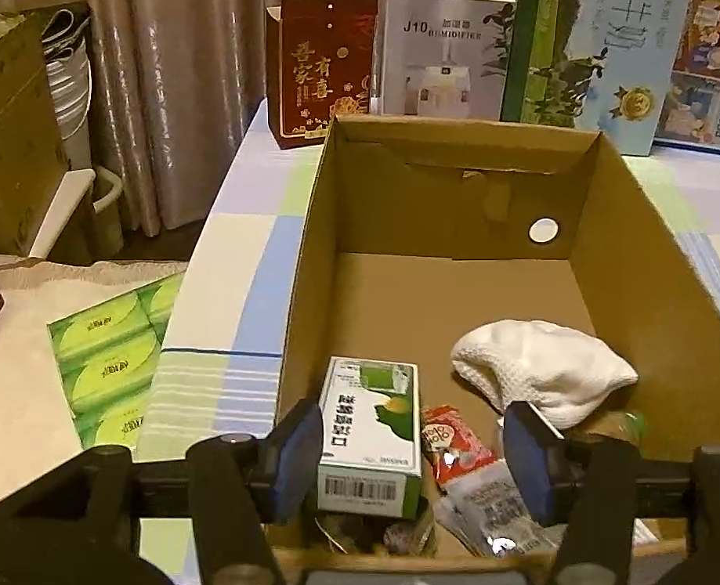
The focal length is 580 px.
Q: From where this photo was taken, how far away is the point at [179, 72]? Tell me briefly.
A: Roughly 150.9cm from the viewpoint.
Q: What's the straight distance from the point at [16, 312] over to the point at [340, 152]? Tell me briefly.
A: Approximately 68.9cm.
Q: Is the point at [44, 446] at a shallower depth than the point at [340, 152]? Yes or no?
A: no
